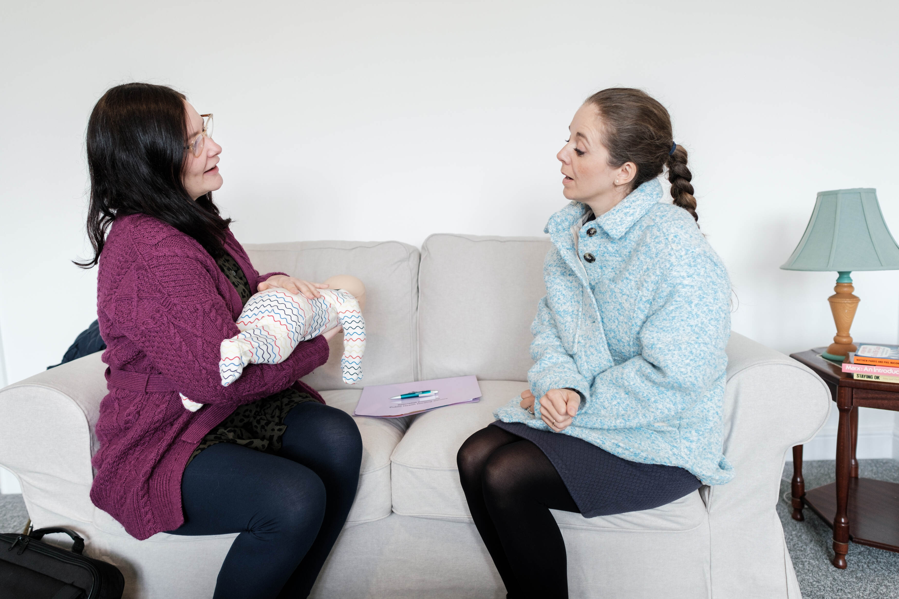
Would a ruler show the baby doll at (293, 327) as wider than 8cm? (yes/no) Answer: yes
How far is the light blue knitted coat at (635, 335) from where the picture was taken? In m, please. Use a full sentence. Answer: The light blue knitted coat at (635, 335) sits 1.236m from the camera.
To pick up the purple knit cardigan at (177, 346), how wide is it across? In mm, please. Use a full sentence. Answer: Width-wise, the purple knit cardigan at (177, 346) comes in at 505mm.
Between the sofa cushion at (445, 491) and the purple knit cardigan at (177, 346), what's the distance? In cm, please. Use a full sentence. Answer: The sofa cushion at (445, 491) and the purple knit cardigan at (177, 346) sit about 56.1cm from each other.
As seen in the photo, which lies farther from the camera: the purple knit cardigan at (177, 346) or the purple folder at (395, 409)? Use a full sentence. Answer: Of the purple knit cardigan at (177, 346) and the purple folder at (395, 409), the more distant from the viewpoint is the purple folder.
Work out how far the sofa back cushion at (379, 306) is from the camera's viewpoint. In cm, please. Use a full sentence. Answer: From the viewpoint of this photo, the sofa back cushion at (379, 306) is 181.4cm away.
